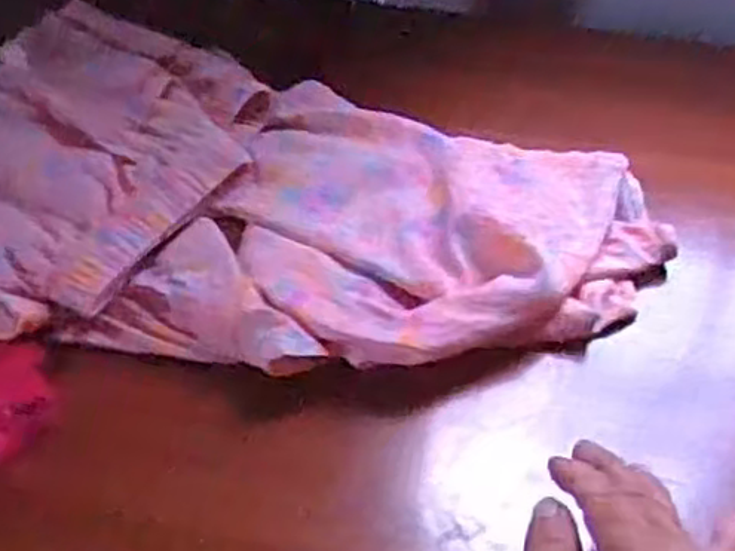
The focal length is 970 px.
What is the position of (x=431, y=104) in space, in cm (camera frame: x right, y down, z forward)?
(4.7, -12.6, 72.6)

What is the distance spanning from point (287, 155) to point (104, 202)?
116mm

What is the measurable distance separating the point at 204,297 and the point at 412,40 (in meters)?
0.346

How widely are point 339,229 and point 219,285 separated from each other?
0.265ft

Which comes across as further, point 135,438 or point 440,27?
point 440,27

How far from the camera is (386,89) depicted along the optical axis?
2.425 feet

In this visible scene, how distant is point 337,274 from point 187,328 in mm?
82

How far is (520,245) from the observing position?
0.497m

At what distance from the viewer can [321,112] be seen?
0.575 metres

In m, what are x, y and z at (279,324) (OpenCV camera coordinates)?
(-0.041, 0.023, 0.455)

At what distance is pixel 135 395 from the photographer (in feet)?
1.539

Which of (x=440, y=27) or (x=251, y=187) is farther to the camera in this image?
(x=440, y=27)

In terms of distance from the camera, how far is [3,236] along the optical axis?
469mm

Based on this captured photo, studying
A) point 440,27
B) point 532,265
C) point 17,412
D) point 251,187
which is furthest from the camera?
point 440,27

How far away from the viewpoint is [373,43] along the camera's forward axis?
2.436ft

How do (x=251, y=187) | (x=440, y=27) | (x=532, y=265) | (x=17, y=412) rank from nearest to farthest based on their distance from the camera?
(x=17, y=412) < (x=532, y=265) < (x=251, y=187) < (x=440, y=27)

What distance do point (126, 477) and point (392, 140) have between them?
24.2 cm

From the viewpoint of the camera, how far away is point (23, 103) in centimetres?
55.5

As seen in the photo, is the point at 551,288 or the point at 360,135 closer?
the point at 551,288

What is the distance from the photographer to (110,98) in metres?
0.556

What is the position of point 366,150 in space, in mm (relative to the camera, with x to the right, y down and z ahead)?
(-1, -72, 561)

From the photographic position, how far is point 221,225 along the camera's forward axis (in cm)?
52.2

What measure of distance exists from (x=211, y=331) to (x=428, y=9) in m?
0.374
